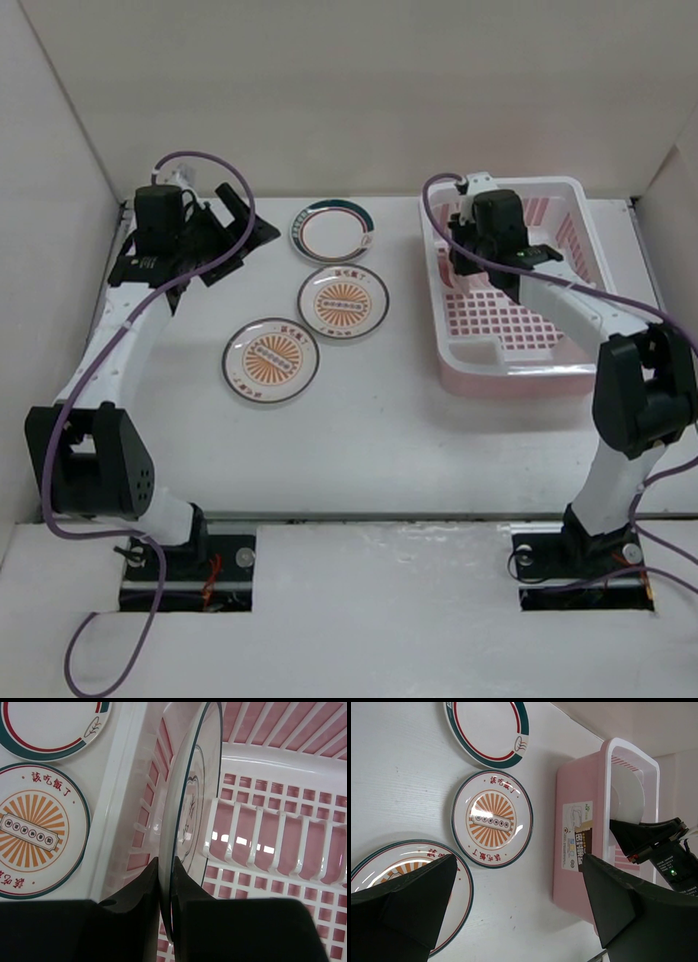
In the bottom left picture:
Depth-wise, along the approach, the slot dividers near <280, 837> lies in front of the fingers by 3.2 inches.
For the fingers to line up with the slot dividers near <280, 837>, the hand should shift 5.3 inches right.
